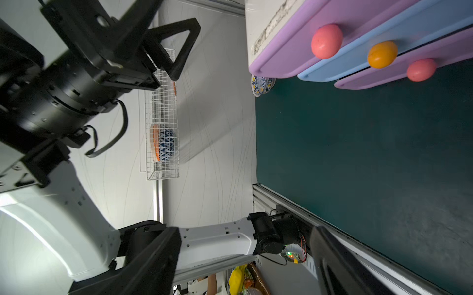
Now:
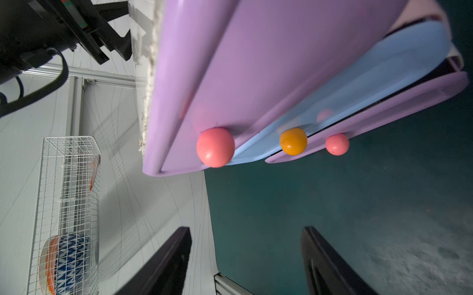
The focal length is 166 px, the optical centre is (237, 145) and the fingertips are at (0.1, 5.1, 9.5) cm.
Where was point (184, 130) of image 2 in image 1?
[309, 25]
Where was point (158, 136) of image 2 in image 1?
[289, 26]
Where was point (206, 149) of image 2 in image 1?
[322, 41]
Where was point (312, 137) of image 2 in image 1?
[399, 57]
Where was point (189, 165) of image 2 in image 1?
[282, 70]
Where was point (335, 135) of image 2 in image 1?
[422, 60]
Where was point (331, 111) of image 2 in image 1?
[433, 26]
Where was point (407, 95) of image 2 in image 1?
out of view
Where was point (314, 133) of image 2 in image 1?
[403, 53]
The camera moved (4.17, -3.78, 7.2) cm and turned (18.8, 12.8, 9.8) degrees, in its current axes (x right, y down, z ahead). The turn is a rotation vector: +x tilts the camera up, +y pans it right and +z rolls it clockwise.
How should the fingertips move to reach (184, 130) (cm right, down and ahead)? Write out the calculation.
Same point in image 1: (309, 25)
Lens distortion: small
Without the rotation = (309, 25) rotated by (-18.8, -12.8, -9.8) degrees = (248, 93)
Parallax in x = 248 - 184 = 64 px
Pixels from centre = 248 - 237 = 11 px
Depth = (focal length * move right - pixels from centre * move ahead) / parallax = (166 * 4.17 - 11 * 7.2) / 64 = (692.22 - 79.2) / 64 = 613.02 / 64 = 9.6 cm
Right of the camera = (x - centre x) * depth / focal length = (184 - 237) * 9.6 / 166 = -3.1 cm
Down from the camera = (y - centre y) * depth / focal length = (130 - 145) * 9.6 / 166 = -0.9 cm
From the fingertips = (right, down, depth) - fingertips = (-3.1, -0.9, 9.6) - (0.1, 5.1, 9.5) = (-3.2, -6.0, 0.1) cm
Is that point where the fingertips would close? no
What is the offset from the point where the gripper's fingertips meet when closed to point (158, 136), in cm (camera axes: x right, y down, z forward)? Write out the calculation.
Same point in image 1: (289, 26)
Lens distortion: small
Without the rotation = (289, 26) rotated by (-18.8, -12.8, -9.8) degrees = (233, 94)
Parallax in x = 233 - 158 = 75 px
Pixels from centre = 233 - 237 = -4 px
Depth = (focal length * move right - pixels from centre * move ahead) / parallax = (166 * 4.17 - (-4) * 7.2) / 75 = (692.22 - (-28.8)) / 75 = 721.02 / 75 = 9.6 cm
Right of the camera = (x - centre x) * depth / focal length = (158 - 237) * 9.6 / 166 = -4.6 cm
Down from the camera = (y - centre y) * depth / focal length = (136 - 145) * 9.6 / 166 = -0.5 cm
From the fingertips = (right, down, depth) - fingertips = (-4.6, -0.5, 9.6) - (0.1, 5.1, 9.5) = (-4.7, -5.6, 0.1) cm
Is that point where the fingertips would close? no
